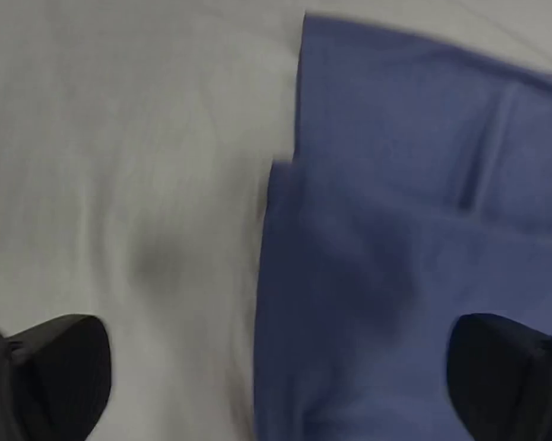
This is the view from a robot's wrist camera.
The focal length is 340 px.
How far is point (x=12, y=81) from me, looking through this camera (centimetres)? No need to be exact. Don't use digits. Twenty-five centimetres.
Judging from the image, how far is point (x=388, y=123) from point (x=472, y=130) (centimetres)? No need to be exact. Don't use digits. Eight centimetres.
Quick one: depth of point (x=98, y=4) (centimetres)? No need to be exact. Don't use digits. Twenty-nine centimetres.
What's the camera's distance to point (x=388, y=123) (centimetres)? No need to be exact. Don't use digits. Twenty-four centimetres.
